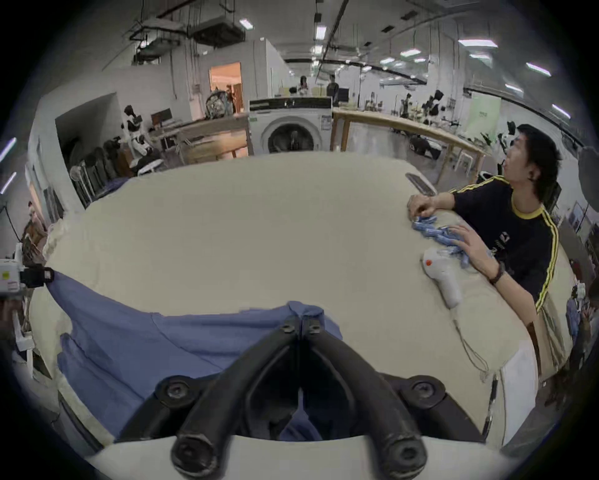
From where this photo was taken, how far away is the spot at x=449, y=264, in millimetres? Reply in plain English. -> The spot at x=449, y=264 sits 276 millimetres from the camera.
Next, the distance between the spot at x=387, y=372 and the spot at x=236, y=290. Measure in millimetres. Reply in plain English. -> The spot at x=387, y=372 and the spot at x=236, y=290 sit about 277 millimetres from each other.
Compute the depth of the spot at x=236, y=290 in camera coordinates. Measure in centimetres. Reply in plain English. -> The spot at x=236, y=290 lies at roughly 29.3 centimetres from the camera.
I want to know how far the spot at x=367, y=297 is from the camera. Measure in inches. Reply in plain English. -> The z-distance from the camera to the spot at x=367, y=297 is 11.0 inches.
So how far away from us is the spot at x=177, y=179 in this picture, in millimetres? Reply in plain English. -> The distance from the camera to the spot at x=177, y=179 is 664 millimetres.
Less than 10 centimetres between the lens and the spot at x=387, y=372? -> no
